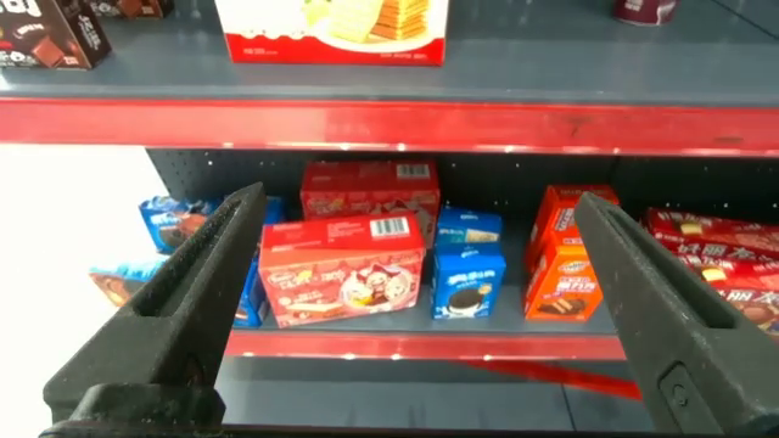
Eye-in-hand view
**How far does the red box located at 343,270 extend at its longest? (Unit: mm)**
228

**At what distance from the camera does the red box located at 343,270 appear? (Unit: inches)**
22.1

